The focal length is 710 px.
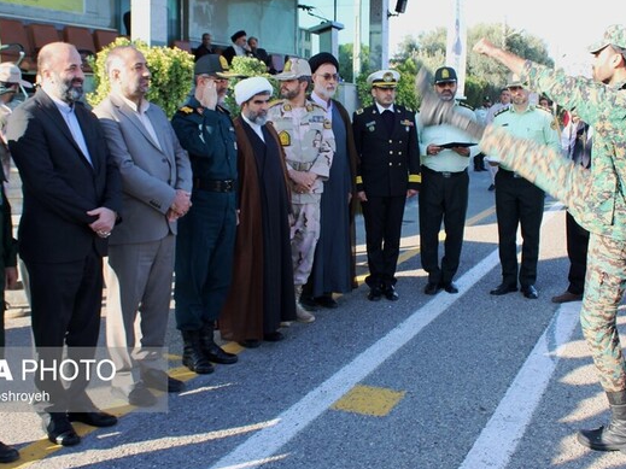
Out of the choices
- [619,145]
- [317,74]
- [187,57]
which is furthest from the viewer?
[187,57]

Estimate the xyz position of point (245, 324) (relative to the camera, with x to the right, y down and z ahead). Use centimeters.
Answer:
(-51, 68, 528)

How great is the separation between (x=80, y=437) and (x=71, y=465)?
34 cm

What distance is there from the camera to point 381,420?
406 cm

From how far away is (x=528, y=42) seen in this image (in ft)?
176

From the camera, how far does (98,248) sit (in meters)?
3.93

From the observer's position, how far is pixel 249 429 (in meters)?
3.91

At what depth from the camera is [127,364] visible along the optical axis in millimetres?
4400

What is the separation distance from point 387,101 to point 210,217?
2.68m

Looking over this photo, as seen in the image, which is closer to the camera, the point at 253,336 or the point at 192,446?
the point at 192,446

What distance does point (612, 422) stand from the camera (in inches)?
151

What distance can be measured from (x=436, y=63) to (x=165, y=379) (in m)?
30.1

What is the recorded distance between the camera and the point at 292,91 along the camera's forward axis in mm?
5889

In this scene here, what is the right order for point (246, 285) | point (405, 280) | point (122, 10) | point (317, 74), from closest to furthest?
point (246, 285) → point (317, 74) → point (405, 280) → point (122, 10)

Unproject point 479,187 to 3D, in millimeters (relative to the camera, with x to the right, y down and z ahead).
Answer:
(3804, -1077, 16351)

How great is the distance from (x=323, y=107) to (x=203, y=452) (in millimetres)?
3595

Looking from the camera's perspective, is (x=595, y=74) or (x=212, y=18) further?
(x=212, y=18)

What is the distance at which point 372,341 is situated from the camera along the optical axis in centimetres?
547

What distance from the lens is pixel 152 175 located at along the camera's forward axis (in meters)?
4.39

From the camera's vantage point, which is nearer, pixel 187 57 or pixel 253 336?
pixel 253 336

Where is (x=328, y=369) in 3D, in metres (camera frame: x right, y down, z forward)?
(0.11, 0.93, 4.87)

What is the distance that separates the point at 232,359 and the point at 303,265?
133 centimetres

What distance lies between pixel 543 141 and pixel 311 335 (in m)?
3.01
